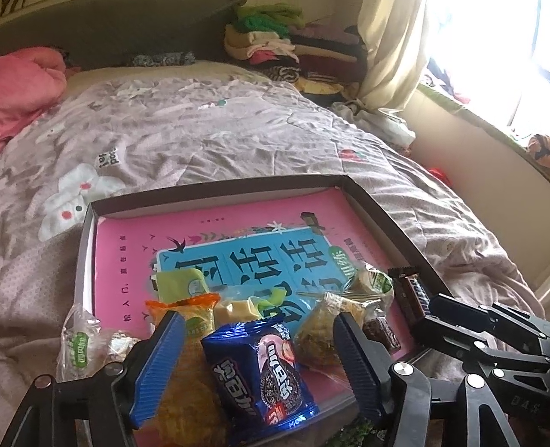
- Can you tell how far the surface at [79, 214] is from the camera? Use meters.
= 0.230
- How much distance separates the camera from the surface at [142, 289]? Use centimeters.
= 18.9
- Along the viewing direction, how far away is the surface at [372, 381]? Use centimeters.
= 6.9
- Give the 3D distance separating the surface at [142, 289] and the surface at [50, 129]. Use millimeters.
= 521
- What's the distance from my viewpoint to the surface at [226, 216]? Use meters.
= 0.272
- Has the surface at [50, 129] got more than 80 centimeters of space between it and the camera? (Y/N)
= N
